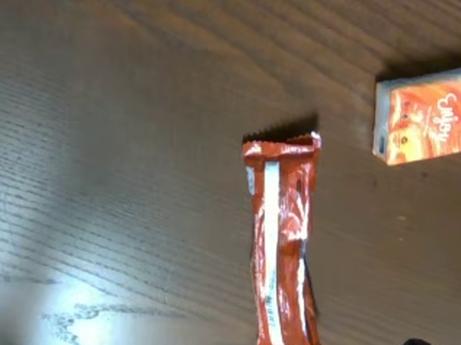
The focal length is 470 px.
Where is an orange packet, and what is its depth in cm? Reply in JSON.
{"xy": [434, 109], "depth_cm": 29.7}
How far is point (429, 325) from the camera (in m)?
0.397
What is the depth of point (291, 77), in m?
0.312
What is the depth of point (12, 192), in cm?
32.0
